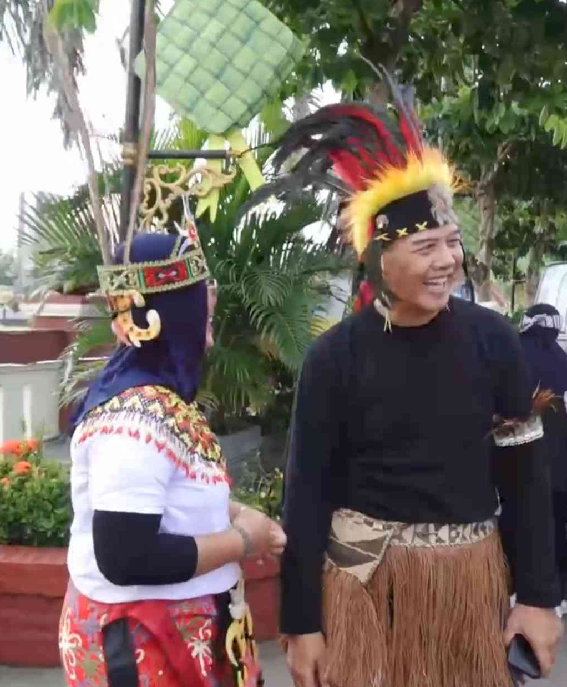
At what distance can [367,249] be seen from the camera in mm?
2042

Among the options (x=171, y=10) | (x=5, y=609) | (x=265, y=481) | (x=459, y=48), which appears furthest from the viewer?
(x=265, y=481)

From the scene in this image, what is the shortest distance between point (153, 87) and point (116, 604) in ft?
3.21

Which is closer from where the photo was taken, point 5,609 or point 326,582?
point 326,582

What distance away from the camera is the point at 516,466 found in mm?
2052

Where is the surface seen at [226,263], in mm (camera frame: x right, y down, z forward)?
(-293, -413, 4808)

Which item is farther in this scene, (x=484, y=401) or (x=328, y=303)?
(x=328, y=303)

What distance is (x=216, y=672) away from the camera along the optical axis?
6.38ft

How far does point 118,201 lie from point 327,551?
2.93ft

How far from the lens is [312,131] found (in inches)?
84.1

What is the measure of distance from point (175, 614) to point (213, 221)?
2997 mm

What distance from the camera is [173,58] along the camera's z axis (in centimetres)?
178

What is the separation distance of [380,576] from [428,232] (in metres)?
0.74

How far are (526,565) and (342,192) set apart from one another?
3.05 ft

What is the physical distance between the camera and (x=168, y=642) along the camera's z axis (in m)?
1.82

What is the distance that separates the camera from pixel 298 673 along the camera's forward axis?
205 centimetres

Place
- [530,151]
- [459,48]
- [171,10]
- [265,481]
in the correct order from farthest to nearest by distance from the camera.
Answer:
[530,151]
[265,481]
[459,48]
[171,10]

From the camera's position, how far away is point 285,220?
485 cm

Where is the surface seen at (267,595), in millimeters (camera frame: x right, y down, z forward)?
(-71, 1086, 4026)

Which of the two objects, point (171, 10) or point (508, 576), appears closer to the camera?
point (171, 10)

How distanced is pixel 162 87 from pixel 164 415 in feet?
2.13

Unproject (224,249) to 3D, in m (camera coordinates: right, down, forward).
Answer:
(-0.31, -0.49, 4.86)

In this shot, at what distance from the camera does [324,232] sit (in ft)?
13.8
